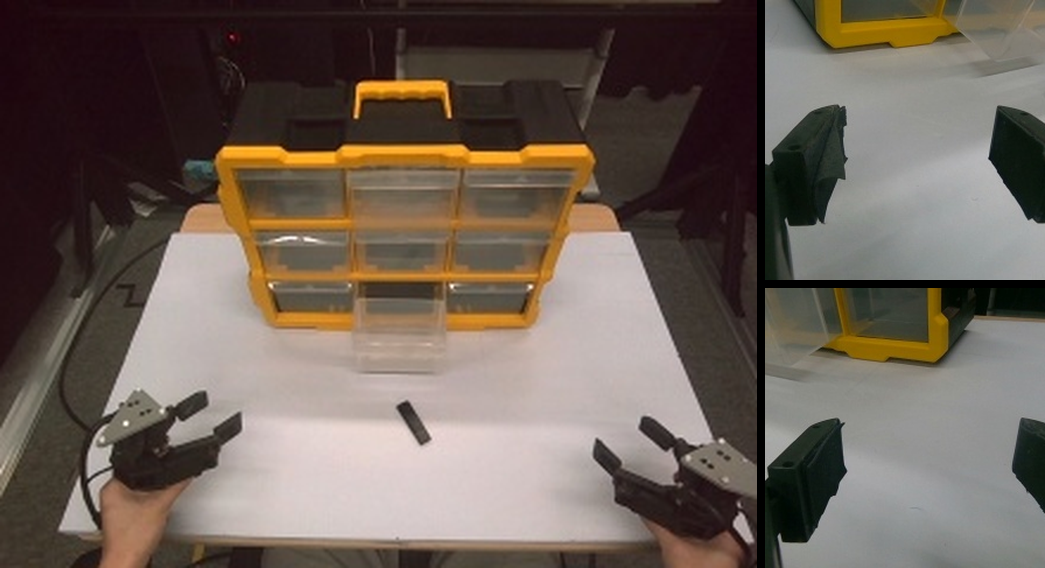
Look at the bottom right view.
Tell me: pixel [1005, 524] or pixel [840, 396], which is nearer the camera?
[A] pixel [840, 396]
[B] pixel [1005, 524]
B
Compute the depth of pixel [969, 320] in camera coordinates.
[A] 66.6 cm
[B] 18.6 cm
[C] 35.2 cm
C
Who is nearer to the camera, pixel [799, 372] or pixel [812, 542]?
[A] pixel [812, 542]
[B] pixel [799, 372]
A
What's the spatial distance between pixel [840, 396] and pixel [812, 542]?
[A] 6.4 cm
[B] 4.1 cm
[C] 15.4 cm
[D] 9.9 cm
C
